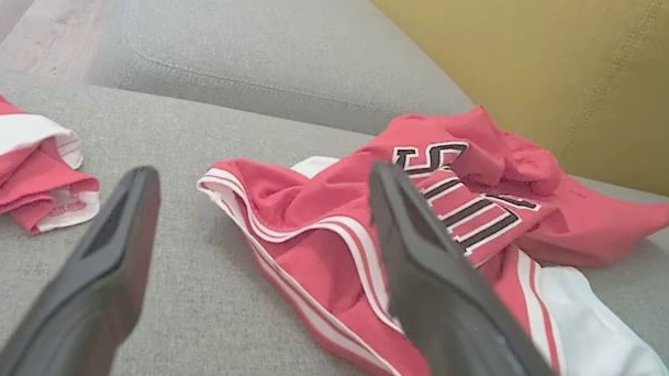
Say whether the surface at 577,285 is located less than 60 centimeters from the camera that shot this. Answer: yes
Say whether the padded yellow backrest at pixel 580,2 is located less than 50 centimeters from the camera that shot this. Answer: no
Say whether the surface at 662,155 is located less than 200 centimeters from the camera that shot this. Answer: yes
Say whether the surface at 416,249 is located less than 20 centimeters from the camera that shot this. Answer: yes
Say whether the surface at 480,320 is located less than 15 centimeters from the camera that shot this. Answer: yes
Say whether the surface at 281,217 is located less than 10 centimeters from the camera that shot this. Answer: no
